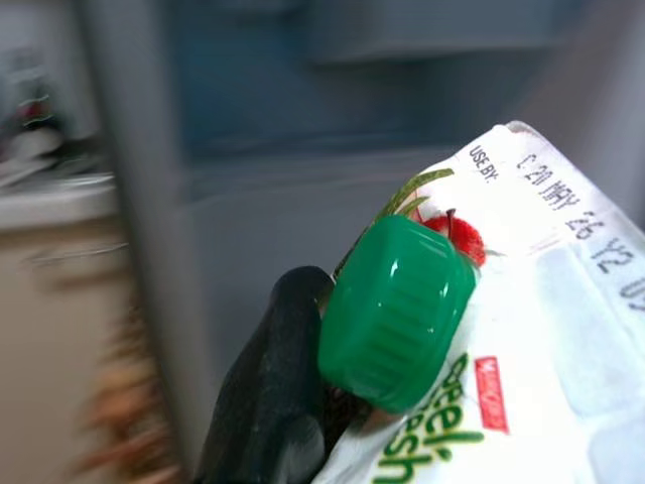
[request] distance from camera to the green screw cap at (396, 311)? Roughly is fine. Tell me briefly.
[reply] Estimated at 2in.
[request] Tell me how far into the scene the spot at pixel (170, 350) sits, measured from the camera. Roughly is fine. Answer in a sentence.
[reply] It's 9in away.
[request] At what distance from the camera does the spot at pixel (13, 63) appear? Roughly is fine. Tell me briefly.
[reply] Somewhere near 34in.
